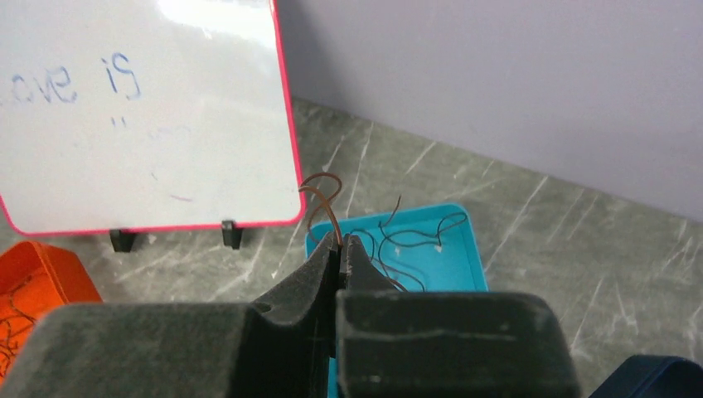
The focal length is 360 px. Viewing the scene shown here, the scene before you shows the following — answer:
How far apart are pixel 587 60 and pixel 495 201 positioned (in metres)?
0.194

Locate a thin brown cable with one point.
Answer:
[322,198]

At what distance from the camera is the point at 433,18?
33.6 cm

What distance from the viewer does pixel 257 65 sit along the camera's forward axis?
0.375 m

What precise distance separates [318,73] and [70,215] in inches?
14.78

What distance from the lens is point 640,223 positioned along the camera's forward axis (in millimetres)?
429

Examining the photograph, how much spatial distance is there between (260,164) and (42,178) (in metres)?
0.295

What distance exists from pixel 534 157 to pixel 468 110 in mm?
105

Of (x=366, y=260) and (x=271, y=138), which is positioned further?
(x=271, y=138)

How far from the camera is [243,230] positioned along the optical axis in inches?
18.60

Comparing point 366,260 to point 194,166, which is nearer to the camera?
point 366,260

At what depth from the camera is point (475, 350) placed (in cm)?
3.1

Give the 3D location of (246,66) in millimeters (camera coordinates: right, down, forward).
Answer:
(-117, -137, 377)

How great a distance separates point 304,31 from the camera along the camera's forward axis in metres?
0.422

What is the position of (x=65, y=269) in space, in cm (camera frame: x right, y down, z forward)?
(-36.1, 9.0, 43.9)

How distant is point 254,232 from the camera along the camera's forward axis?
470 millimetres

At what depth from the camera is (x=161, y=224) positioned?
1.477 feet
